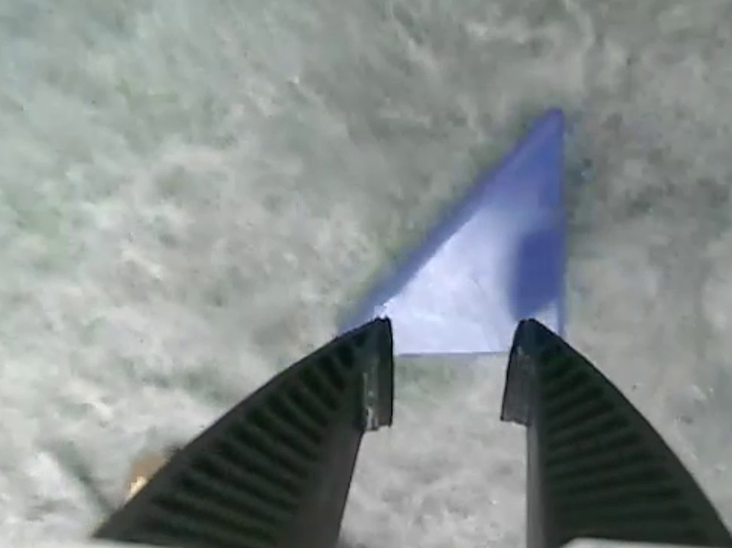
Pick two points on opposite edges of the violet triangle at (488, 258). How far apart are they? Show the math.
Actual size ≈ 3.3 cm
Edges: (446, 216), (561, 329)
Apparent size = √((561 − 446)² + (329 − 216)²) = 161 px
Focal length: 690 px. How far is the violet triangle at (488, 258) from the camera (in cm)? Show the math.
Distance = focal length × actual size / apparent size = 690 × 3.3 / 161 = 14.1 cm
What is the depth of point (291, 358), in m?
0.153
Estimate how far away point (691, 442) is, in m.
0.146
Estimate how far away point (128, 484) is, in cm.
17.4
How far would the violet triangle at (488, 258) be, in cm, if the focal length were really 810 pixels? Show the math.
Distance = focal length × actual size / apparent size = 810 × 3.3 / 161 = 16.6 cm
